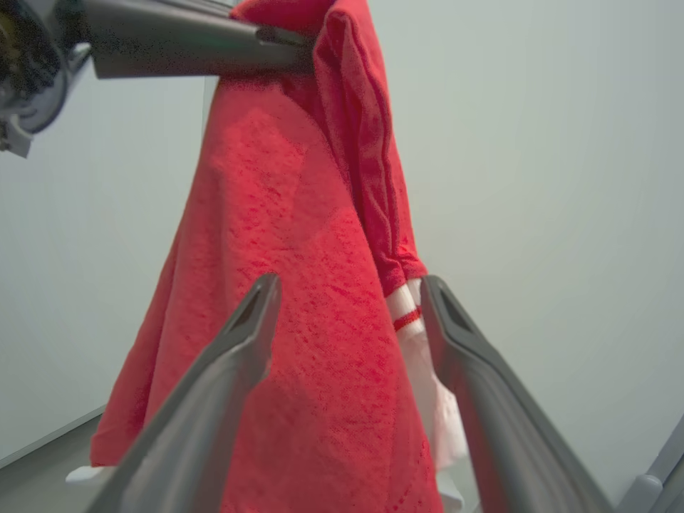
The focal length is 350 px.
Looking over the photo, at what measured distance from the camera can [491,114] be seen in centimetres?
58.5

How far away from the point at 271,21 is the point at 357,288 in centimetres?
11.1

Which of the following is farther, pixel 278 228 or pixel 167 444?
pixel 278 228

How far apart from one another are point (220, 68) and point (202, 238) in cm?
6.6

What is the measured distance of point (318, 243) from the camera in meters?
0.132

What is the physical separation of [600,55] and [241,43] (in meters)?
0.583

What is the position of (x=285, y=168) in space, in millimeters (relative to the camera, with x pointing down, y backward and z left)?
(-34, -139, 22)

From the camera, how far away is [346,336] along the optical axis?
122mm

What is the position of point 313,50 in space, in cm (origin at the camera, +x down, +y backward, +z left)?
(-8.2, -14.5, 1.2)

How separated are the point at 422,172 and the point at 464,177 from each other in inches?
2.99

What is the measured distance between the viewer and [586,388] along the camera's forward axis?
0.596 m

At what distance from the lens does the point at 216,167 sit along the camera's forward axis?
13.9 cm

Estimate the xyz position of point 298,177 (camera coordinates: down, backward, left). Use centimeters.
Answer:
(-3.1, -13.8, 1.7)

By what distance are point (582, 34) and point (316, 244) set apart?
60.2cm

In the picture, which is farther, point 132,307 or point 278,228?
point 132,307

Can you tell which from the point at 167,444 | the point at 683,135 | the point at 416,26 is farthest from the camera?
the point at 416,26

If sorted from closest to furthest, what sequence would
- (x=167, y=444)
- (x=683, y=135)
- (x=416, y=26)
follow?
(x=167, y=444) → (x=683, y=135) → (x=416, y=26)

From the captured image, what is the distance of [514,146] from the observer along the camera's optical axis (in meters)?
0.580

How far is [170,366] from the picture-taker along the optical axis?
0.135 meters

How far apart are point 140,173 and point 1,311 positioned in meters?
0.305

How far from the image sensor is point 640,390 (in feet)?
1.833

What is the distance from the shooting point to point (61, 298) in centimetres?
55.5
